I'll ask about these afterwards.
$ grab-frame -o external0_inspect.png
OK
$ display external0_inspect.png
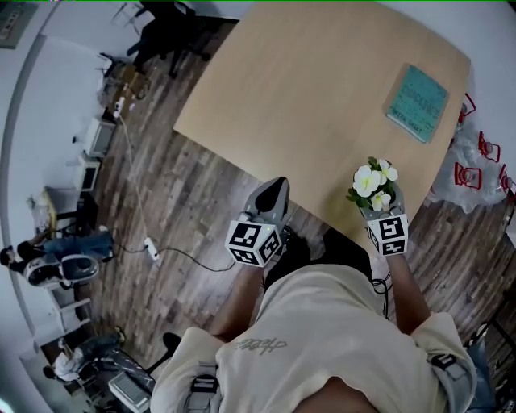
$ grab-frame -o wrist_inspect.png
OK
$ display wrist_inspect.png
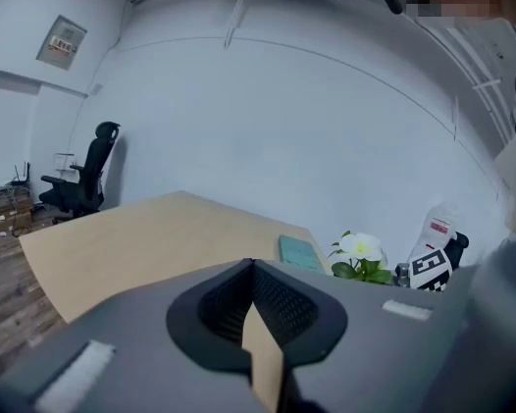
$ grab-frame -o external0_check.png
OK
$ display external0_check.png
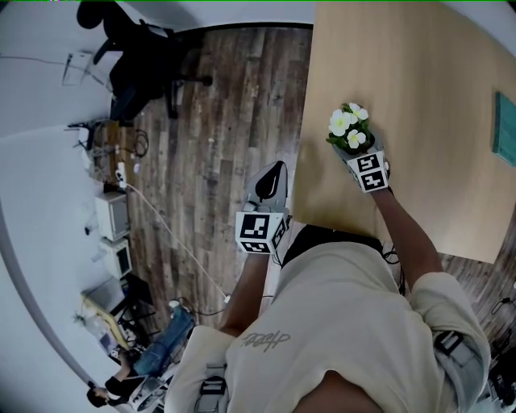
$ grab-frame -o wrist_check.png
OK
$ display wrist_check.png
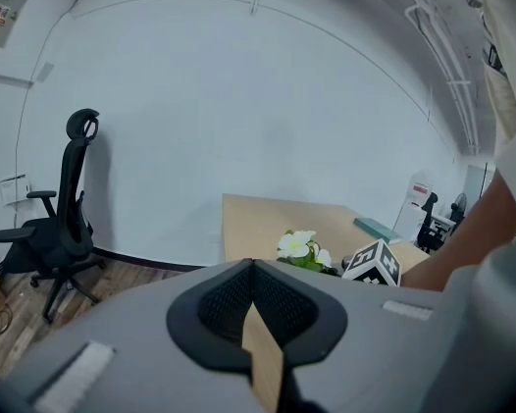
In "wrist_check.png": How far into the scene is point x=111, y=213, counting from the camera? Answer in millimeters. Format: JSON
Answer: {"estimate_mm": 789}
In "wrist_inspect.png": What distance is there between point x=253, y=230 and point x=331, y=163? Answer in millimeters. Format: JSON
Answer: {"estimate_mm": 715}
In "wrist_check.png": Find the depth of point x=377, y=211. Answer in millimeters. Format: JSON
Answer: {"estimate_mm": 1379}
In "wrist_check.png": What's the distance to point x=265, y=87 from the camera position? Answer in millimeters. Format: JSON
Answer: {"estimate_mm": 727}
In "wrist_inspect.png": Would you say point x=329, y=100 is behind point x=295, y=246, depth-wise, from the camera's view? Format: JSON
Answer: {"estimate": true}
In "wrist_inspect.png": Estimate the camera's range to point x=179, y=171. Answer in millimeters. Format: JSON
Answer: {"estimate_mm": 1063}
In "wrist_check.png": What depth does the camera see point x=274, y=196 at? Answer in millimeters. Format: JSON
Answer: {"estimate_mm": 1013}
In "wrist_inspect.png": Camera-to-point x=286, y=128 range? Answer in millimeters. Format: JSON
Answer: {"estimate_mm": 931}
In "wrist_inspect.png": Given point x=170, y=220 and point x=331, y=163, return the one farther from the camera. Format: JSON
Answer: {"estimate": "point x=331, y=163"}
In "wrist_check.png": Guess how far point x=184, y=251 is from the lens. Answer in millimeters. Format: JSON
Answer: {"estimate_mm": 1035}
